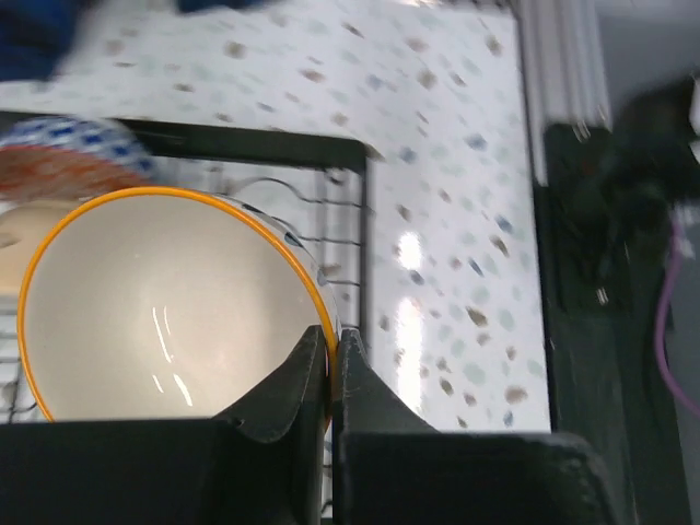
What depth would a depth sensor at the camera report for the point at (x=501, y=361)?
A. 166 cm
B. 79 cm
C. 38 cm
Answer: C. 38 cm
Determine whether the point at (x=81, y=153) or the point at (x=640, y=350) is closer to the camera.
A. the point at (x=640, y=350)
B. the point at (x=81, y=153)
Answer: B. the point at (x=81, y=153)
what depth is the point at (x=644, y=352) at
A. 55 cm
B. 39 cm
Answer: B. 39 cm
Depth reading at the point at (x=617, y=436)?
A. 37 cm
B. 69 cm
Answer: A. 37 cm
Please tell me the depth of the point at (x=141, y=280) as seen from the camera.
A. 38 cm
B. 25 cm
C. 16 cm
D. 10 cm
Answer: C. 16 cm
Is the point at (x=431, y=300) at less than 20 cm from the camera?
A. No
B. Yes
Answer: A. No
